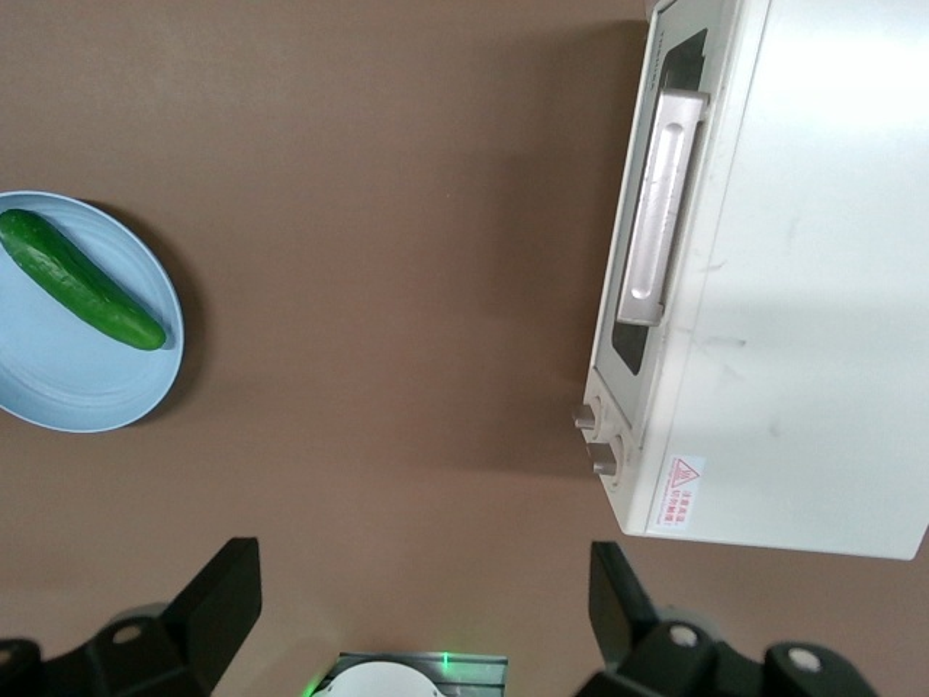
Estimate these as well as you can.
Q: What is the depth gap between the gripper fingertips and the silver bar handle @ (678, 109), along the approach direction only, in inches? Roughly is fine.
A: 7 inches
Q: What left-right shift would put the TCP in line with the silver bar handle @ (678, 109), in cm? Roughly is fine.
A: right by 12 centimetres
